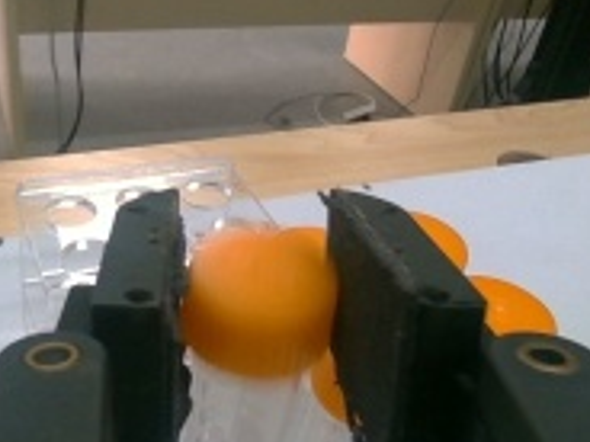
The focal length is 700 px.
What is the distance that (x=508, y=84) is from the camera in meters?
1.866

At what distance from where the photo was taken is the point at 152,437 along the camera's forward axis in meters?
0.078

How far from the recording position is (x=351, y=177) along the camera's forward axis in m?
0.440

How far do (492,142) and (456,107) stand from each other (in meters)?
1.483

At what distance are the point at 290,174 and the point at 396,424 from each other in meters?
0.353

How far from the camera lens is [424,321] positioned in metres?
0.079

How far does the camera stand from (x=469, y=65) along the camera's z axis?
1.887 m

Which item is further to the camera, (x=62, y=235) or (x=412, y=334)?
(x=62, y=235)

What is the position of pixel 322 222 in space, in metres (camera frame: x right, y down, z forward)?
(0.012, 0.001, 0.362)

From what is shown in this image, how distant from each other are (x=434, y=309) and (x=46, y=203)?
0.172 meters

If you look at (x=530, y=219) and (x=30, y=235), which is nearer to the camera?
(x=30, y=235)

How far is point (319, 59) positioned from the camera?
2.386 m

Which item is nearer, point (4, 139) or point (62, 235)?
point (62, 235)

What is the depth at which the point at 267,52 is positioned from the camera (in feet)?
7.740

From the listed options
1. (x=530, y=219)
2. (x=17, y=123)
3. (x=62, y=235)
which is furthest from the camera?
(x=17, y=123)

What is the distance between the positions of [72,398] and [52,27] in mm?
1461

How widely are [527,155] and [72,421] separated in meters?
0.482

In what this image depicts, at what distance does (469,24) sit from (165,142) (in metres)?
0.800

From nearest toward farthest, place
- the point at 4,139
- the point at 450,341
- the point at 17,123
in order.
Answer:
the point at 450,341
the point at 17,123
the point at 4,139

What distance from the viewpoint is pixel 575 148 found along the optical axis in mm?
520

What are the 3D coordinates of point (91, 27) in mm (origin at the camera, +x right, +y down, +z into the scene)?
(-424, -404, 1411)

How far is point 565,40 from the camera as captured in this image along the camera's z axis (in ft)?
4.846

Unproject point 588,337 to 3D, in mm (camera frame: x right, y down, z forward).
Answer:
(125, 51, 324)
